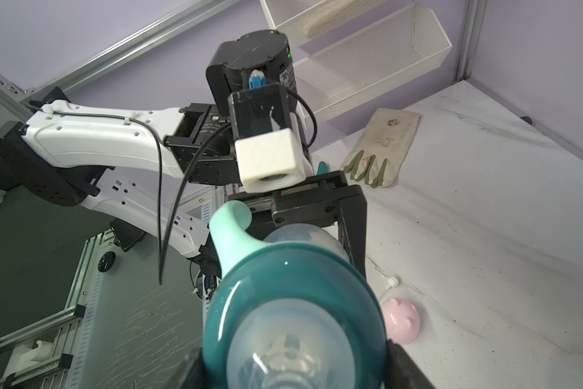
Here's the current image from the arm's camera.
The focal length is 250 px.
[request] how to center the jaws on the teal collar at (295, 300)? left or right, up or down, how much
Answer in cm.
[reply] Needs 0 cm to the right and 3 cm up to point at the teal collar at (295, 300).
